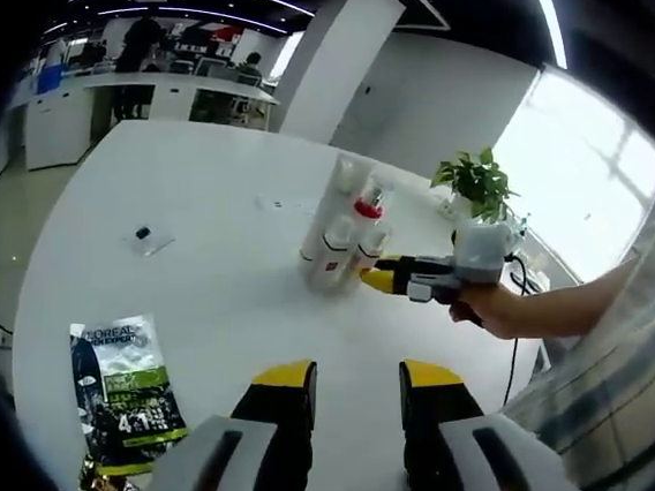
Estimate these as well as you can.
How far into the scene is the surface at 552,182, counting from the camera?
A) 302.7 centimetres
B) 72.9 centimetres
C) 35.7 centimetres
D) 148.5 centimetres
D) 148.5 centimetres

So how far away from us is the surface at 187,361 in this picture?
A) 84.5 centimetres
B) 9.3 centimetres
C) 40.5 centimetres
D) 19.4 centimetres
D) 19.4 centimetres

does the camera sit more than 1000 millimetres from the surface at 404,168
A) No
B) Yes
B) Yes

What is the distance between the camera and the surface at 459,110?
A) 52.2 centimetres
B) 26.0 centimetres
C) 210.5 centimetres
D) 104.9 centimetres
C) 210.5 centimetres

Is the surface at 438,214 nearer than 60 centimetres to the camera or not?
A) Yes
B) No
B) No

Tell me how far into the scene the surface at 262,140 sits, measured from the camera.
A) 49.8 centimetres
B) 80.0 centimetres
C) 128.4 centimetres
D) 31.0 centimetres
B) 80.0 centimetres

